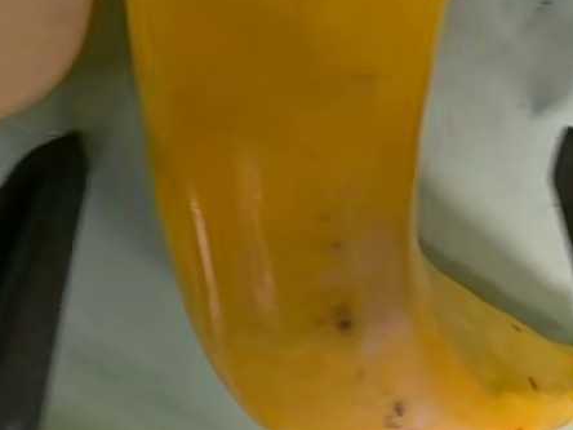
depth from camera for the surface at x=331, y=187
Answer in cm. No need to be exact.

9

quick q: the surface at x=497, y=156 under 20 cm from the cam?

Yes.

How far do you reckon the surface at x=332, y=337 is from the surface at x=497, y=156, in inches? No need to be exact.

2

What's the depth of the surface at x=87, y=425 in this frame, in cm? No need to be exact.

16

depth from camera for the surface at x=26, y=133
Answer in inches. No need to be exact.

5

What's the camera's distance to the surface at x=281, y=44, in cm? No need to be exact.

8

